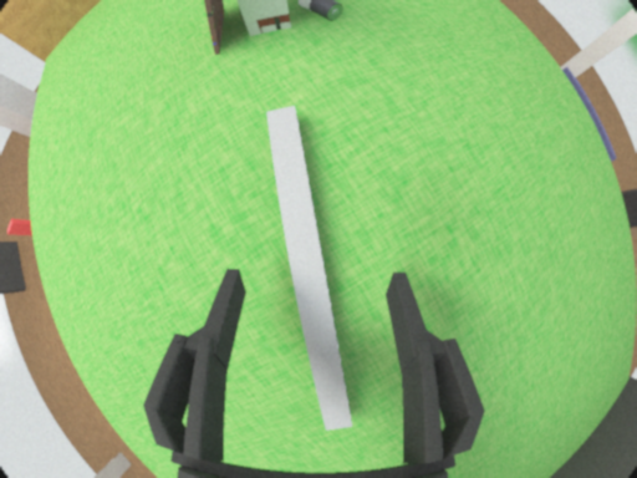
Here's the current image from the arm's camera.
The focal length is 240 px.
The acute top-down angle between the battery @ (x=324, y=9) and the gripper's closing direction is 47°.
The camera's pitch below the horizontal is 88°.
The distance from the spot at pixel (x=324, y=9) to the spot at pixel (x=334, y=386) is 373 mm.
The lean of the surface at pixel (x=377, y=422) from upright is 90°.
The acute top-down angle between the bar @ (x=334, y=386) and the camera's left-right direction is 80°.
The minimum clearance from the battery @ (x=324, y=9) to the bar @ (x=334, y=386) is 142 mm.
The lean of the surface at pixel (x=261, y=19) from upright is 0°.
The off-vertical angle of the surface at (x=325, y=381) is 90°.
